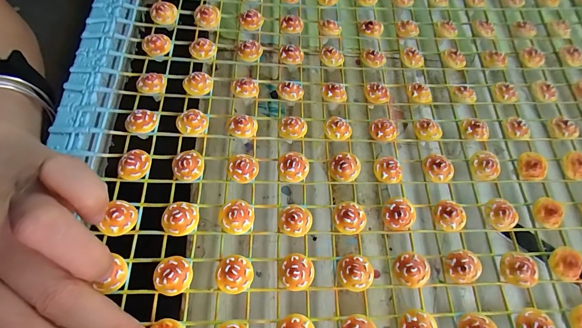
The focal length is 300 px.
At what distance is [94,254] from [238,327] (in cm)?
7.6

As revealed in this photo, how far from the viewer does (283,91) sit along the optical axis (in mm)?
210

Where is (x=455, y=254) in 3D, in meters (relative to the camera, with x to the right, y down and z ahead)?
(0.096, 0.053, 0.171)

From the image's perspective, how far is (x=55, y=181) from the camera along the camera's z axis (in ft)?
0.40

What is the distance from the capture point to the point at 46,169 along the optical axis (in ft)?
0.40

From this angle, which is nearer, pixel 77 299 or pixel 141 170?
pixel 77 299

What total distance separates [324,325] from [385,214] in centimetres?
7.9

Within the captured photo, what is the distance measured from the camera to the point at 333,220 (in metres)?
0.18

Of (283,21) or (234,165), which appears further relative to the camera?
(283,21)

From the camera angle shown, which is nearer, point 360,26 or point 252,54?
point 252,54

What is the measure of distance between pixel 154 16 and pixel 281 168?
0.510ft

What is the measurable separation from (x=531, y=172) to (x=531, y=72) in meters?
0.10

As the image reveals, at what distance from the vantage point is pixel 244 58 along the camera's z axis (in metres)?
0.22

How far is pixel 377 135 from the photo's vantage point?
204 mm

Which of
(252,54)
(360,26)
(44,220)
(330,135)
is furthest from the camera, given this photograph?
(360,26)

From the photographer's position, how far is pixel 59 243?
0.361ft

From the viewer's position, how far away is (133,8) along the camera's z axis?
23.4 centimetres

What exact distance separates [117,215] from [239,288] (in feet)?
0.26

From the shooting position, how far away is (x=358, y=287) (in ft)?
0.53

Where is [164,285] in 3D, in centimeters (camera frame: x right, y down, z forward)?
(-6.6, 6.3, 15.1)

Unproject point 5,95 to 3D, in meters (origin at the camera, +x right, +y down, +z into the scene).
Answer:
(-0.186, -0.044, 0.194)

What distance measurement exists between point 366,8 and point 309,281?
0.23 m

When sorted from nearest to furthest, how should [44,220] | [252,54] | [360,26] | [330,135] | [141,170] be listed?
[44,220]
[141,170]
[330,135]
[252,54]
[360,26]
